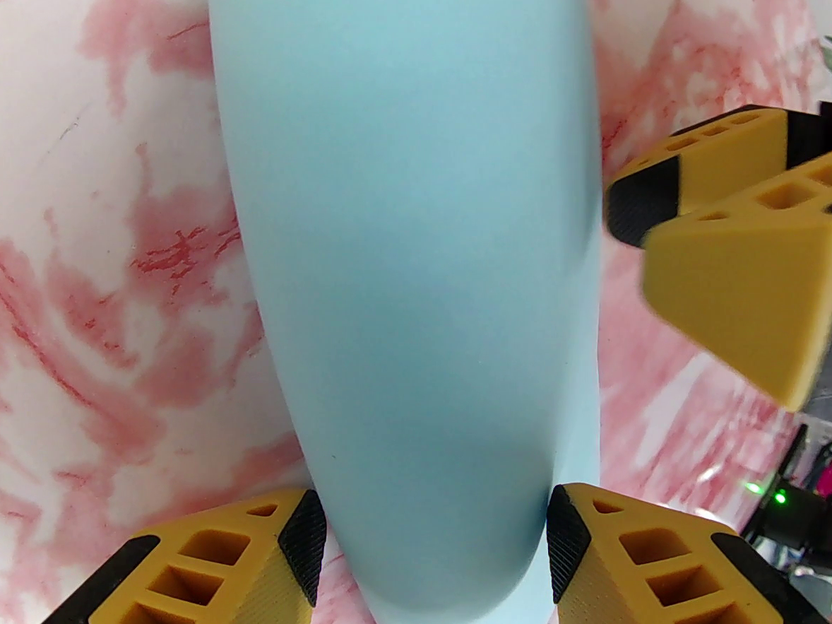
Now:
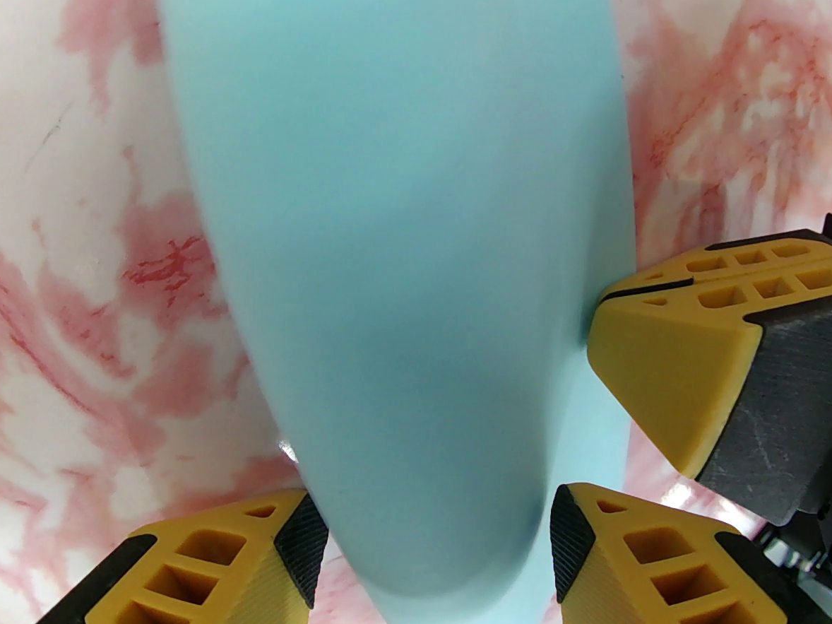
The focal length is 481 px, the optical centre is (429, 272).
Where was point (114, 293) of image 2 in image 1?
[122, 281]
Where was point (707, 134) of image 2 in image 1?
[640, 138]
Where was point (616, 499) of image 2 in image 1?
on the gripper
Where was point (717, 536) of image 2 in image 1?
on the gripper
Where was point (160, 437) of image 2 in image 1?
[160, 430]
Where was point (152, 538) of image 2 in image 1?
on the gripper
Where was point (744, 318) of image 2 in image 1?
moved
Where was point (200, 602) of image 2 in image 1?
on the gripper
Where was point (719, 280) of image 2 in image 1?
moved
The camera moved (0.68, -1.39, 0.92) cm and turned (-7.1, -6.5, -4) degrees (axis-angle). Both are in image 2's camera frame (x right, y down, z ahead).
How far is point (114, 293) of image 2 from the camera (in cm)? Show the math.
In image 1: (122, 281)
Lens distortion: too large to triangulate
Estimated depth ≈ 6.4 cm
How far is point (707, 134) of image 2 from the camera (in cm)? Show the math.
In image 1: (640, 138)
Lens distortion: too large to triangulate
Estimated depth ≈ 10.7 cm
